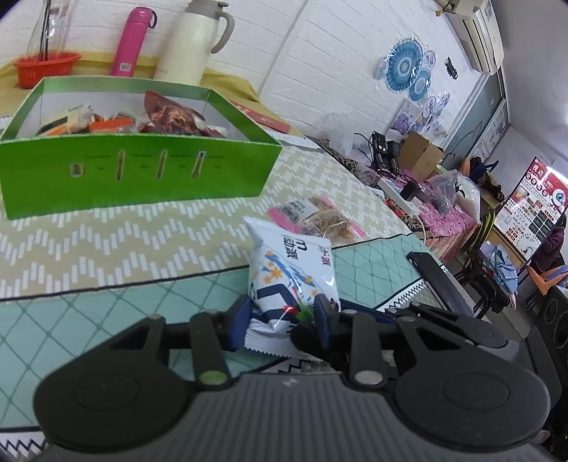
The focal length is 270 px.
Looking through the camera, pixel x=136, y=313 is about 14 centimeters away.
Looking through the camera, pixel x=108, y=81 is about 24 centimeters away.
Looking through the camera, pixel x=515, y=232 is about 185 centimeters away.
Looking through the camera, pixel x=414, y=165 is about 139 centimeters away.
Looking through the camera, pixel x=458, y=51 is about 113 centimeters away.
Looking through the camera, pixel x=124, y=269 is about 16 centimeters away.
